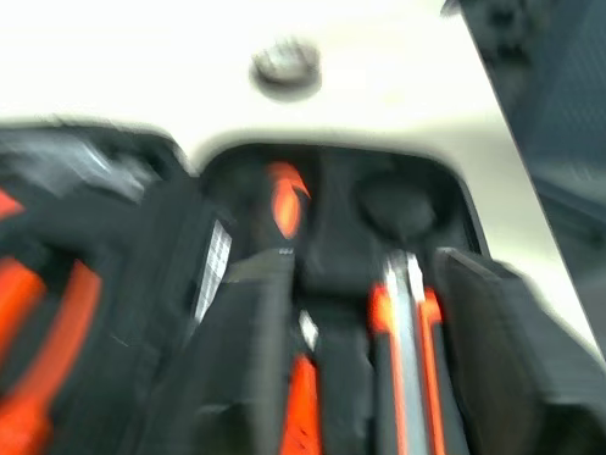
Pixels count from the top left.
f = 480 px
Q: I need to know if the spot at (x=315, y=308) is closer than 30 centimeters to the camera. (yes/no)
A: Yes.
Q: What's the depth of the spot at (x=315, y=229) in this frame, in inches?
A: 9.0 inches.
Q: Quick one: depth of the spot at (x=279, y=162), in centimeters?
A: 26.6 centimeters.
